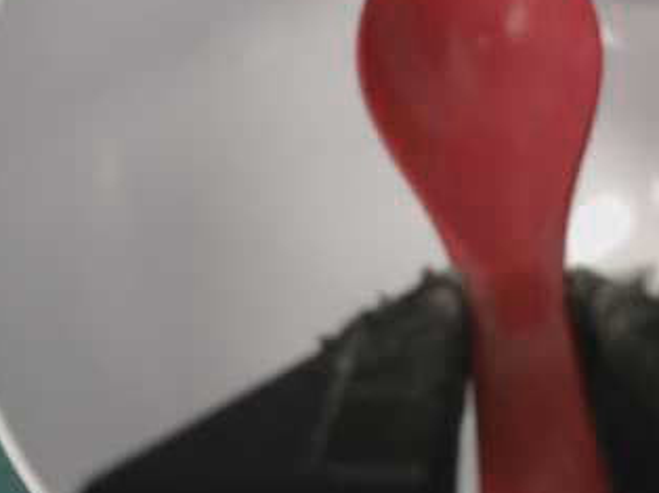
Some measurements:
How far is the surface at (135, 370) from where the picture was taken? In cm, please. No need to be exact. That's 25cm.
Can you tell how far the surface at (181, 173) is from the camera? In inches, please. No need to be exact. It's 10in away.
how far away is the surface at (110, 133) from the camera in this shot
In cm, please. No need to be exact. The camera is 26cm from the surface at (110, 133).
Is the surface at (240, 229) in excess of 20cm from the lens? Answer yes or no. yes
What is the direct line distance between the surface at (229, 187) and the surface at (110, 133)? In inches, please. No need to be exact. 1in
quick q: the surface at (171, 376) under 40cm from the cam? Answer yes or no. yes
